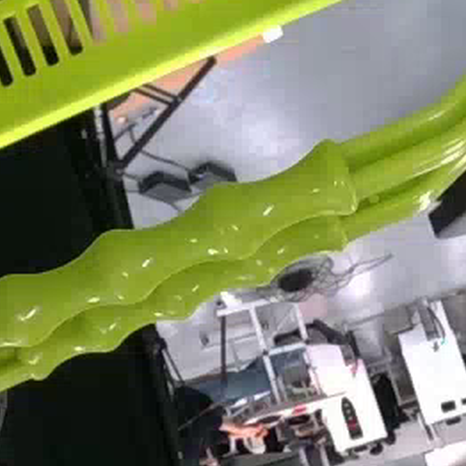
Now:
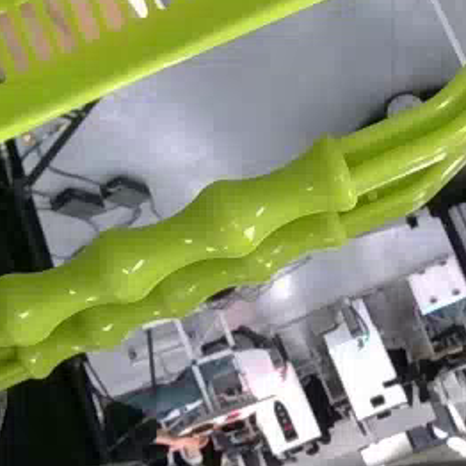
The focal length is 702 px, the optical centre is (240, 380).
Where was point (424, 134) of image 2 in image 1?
moved
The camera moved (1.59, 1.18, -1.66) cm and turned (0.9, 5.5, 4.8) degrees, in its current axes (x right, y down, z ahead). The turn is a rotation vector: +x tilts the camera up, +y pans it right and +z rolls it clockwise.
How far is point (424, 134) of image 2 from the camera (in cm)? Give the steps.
Match in image 1: it moved, so can't triangulate
Depth ~ 13.8 cm
